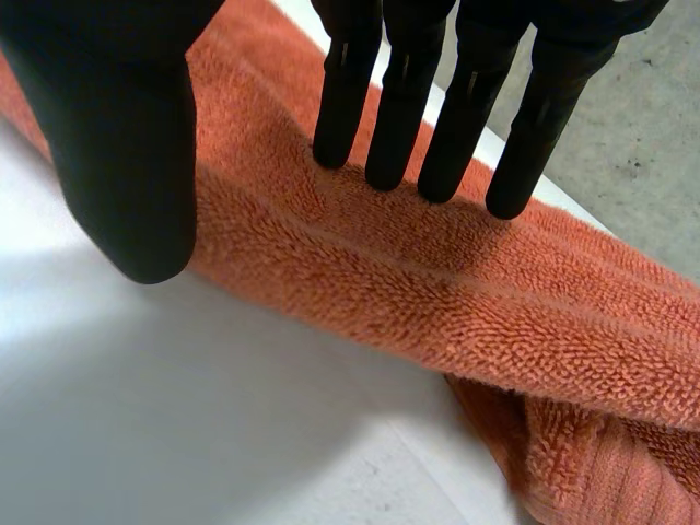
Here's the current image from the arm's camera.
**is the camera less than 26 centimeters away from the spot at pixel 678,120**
no

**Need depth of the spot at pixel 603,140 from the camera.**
about 54 centimeters

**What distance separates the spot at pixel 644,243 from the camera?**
about 54 centimeters

